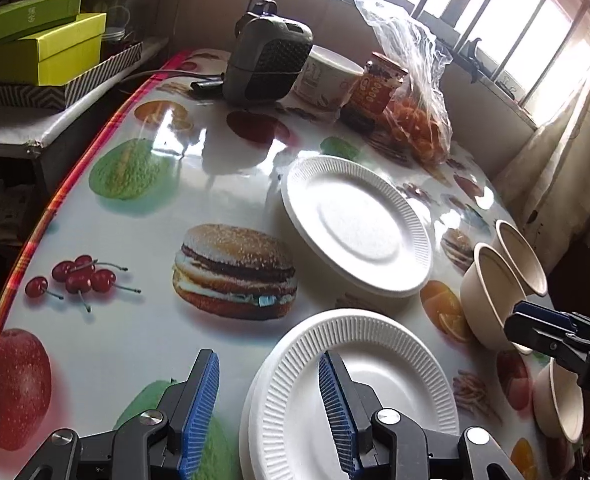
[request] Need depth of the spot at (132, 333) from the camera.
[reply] ~16.6 centimetres
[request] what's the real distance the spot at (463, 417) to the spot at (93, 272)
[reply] ~32.7 centimetres
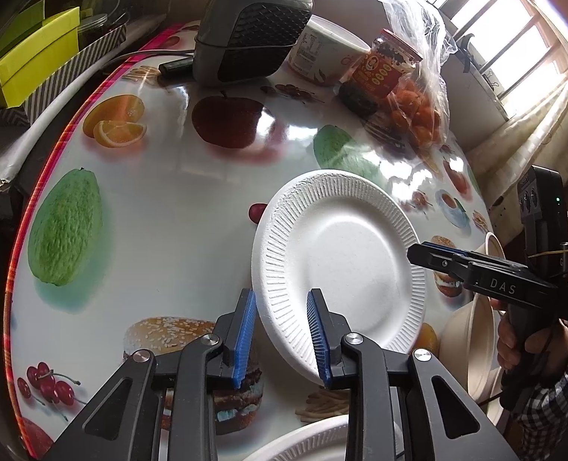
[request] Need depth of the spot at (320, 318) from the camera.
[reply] ~9.2 centimetres
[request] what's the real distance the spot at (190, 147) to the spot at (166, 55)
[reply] ~18.1 centimetres
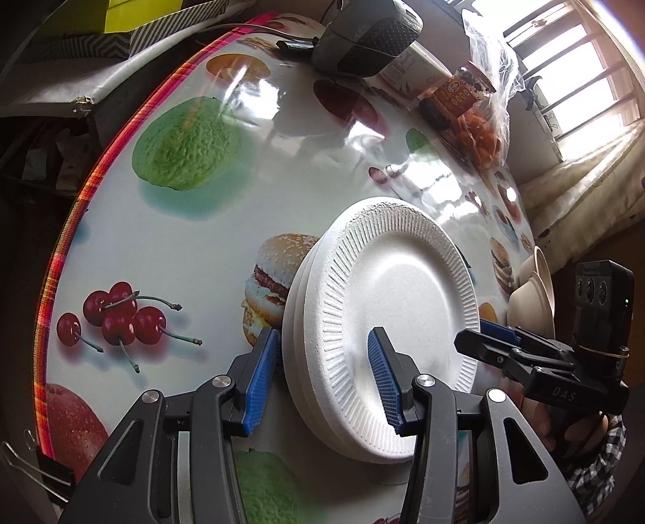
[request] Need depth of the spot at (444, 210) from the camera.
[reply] ~24.8 centimetres
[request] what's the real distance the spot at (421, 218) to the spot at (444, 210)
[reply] ~10.4 centimetres
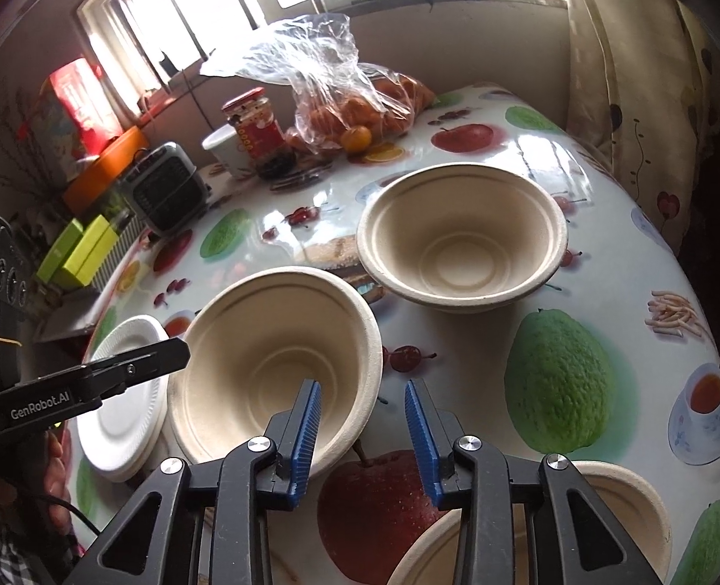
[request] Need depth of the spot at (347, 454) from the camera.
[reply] ~15.4 centimetres
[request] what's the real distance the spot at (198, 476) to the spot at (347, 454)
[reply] ~10.8 centimetres
